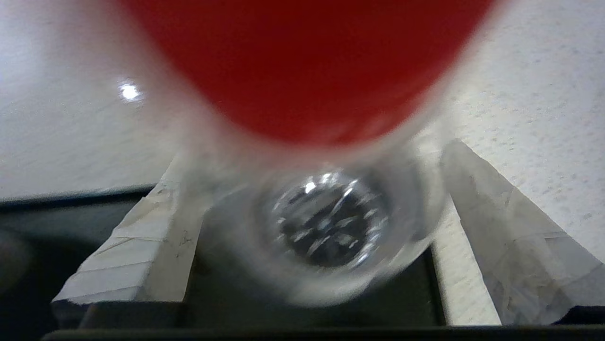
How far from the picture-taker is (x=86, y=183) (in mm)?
208

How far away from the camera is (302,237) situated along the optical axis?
0.527 feet

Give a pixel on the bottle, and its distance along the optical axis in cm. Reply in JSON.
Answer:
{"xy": [326, 227], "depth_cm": 16.1}

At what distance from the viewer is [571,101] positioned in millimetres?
222

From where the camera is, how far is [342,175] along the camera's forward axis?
0.548 feet

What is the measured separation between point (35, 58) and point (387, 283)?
0.303 meters

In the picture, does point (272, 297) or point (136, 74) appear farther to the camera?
point (136, 74)

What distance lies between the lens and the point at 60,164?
0.701 ft

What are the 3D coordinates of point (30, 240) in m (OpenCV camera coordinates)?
(-0.178, 0.045, 0.195)

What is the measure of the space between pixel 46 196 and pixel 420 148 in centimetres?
25.0

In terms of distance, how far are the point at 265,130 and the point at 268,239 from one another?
0.215 feet

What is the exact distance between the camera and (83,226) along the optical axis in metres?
0.196

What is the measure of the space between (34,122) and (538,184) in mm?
363

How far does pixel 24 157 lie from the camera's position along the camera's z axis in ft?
0.708

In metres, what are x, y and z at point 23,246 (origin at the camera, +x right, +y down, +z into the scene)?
(-0.182, 0.048, 0.193)

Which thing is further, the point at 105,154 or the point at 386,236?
the point at 105,154

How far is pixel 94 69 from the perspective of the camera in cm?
23.1
